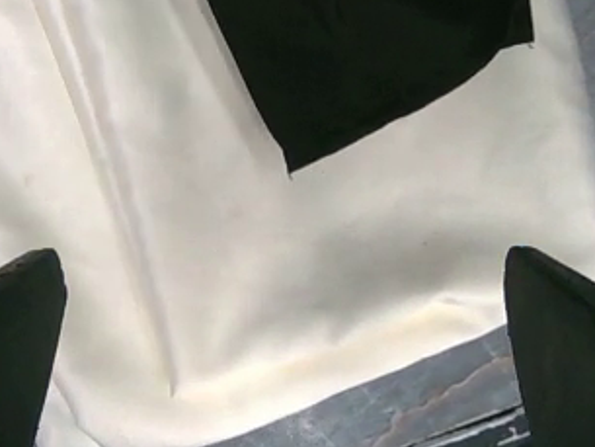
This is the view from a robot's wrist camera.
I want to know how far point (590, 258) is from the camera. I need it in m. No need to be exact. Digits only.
0.25
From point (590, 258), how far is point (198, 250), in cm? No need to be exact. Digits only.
13
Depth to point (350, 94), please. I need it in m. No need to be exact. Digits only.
0.23
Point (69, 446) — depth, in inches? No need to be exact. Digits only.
11
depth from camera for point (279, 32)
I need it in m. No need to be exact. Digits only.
0.22
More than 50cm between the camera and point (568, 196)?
no
